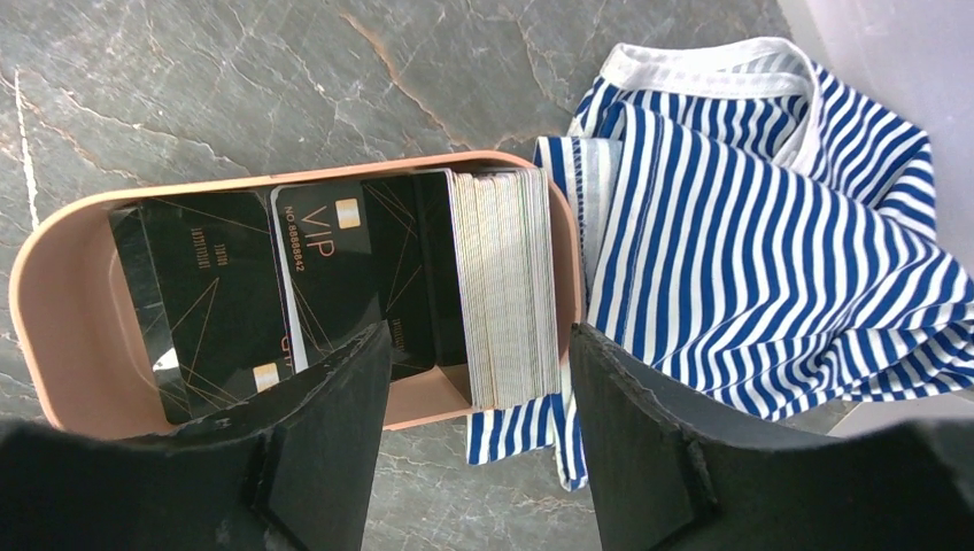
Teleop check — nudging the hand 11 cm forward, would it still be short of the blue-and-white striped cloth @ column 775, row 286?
Nope.
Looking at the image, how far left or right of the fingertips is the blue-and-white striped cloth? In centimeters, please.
Best guess: 13.0 cm right.
